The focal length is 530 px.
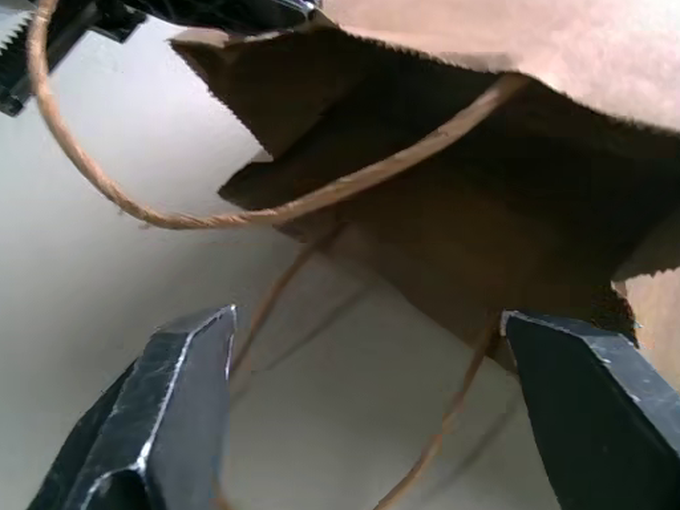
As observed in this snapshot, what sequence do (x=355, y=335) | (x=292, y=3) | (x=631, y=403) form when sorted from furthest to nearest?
(x=355, y=335)
(x=292, y=3)
(x=631, y=403)

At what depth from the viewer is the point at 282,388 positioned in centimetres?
19.1

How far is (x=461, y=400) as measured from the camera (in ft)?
0.574

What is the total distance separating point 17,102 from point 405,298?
14.6 cm

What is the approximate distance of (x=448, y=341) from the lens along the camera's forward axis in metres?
0.192

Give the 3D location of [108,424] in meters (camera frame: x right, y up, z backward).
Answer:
(-0.028, -0.021, -0.062)

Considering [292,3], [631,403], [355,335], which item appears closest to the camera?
[631,403]

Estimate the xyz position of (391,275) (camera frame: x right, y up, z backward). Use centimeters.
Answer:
(2.1, -0.9, -21.8)

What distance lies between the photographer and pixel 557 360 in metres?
0.083

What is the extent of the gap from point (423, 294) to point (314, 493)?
0.086m

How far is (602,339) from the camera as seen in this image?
3.05 inches

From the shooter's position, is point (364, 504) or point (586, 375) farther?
point (364, 504)

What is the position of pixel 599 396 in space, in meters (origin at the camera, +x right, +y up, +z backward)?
(0.035, -0.019, -0.071)

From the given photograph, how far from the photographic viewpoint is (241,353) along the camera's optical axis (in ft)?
0.671

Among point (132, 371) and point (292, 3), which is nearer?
point (132, 371)

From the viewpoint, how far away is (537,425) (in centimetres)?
8.9

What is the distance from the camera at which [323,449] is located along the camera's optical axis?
0.171 metres

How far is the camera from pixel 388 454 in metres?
0.166

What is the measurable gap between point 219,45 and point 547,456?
0.162m

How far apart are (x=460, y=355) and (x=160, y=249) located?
0.149 meters

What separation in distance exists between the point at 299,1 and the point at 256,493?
0.476 ft

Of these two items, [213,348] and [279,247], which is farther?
[279,247]
